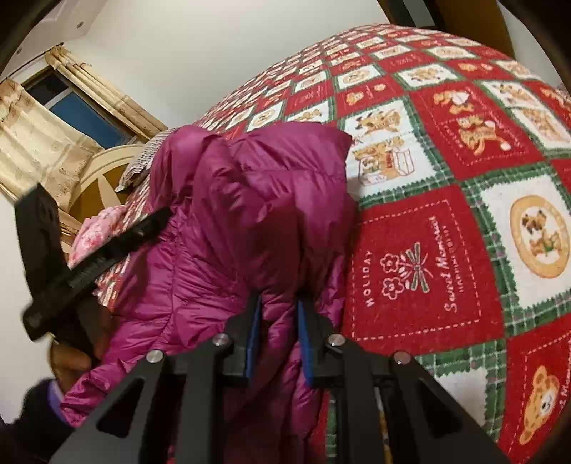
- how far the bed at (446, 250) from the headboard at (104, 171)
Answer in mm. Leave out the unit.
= 1887
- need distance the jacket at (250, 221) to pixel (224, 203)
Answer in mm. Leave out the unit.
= 16
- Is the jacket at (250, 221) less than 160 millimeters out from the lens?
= yes
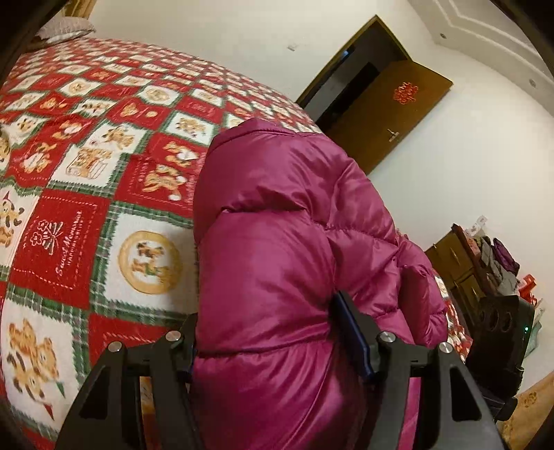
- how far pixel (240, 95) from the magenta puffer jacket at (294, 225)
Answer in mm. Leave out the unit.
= 685
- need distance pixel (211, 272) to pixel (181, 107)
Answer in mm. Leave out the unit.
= 365
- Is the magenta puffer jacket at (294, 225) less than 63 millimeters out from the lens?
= no
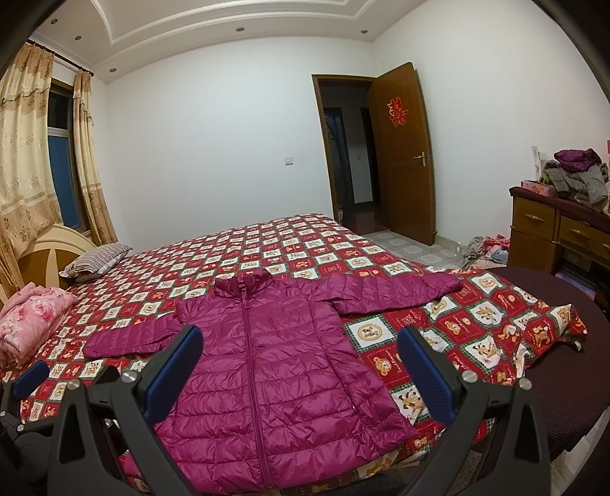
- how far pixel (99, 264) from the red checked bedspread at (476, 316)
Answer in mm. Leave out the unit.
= 1907
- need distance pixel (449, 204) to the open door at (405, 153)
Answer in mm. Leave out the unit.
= 778
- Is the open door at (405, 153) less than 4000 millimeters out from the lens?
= yes
